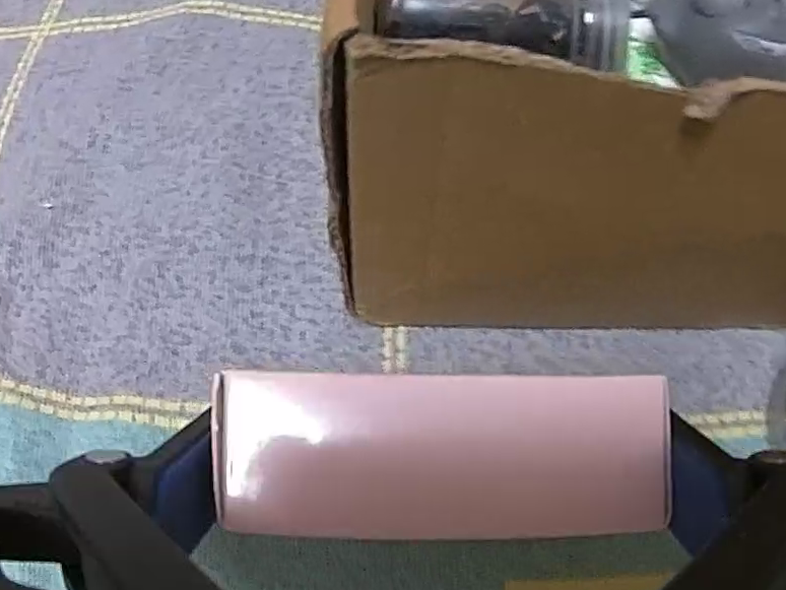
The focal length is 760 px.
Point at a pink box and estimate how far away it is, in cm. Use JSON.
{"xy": [313, 455], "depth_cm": 11.8}
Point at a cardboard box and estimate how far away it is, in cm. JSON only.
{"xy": [500, 185], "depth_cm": 15.0}
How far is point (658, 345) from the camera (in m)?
0.213
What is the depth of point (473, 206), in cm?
15.7
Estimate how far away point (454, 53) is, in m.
0.121
